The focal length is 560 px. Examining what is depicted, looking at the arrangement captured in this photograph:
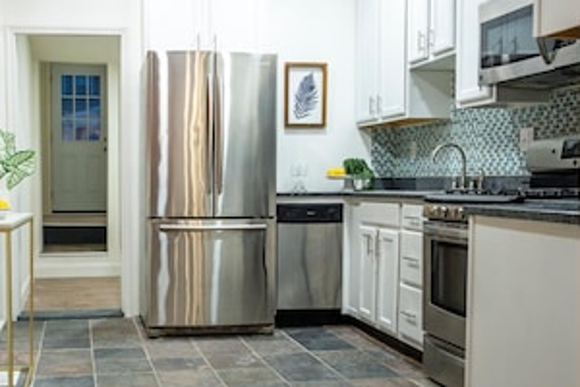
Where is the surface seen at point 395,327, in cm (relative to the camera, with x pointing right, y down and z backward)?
(56, 77, -347)

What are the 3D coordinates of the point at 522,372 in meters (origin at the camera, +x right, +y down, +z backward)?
(0.63, 0.50, -1.78)

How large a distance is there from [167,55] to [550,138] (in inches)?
83.9

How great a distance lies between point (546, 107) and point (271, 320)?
197 centimetres

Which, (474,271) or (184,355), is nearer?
(474,271)

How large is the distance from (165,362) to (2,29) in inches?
98.8

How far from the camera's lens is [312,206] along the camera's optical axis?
3.96 meters

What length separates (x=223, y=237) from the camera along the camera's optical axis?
362cm

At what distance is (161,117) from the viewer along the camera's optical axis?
3445 millimetres

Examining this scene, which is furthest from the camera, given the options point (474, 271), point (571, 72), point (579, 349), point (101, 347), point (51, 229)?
point (51, 229)

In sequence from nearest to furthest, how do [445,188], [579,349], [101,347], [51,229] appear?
[579,349] → [101,347] → [445,188] → [51,229]

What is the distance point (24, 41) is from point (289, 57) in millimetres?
2061

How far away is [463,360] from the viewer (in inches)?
109

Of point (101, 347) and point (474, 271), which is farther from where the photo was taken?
point (101, 347)

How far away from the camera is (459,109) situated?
3.71 metres

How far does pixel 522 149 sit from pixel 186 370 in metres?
2.04

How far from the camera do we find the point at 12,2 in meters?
3.59

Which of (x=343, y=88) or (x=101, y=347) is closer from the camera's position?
(x=101, y=347)

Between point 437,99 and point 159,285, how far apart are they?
214 centimetres

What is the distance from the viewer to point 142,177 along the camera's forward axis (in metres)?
3.73

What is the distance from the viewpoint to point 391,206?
11.5ft

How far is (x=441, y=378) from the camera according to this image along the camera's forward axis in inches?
115

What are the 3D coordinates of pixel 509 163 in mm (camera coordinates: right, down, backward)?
(1142, -170, -3380)
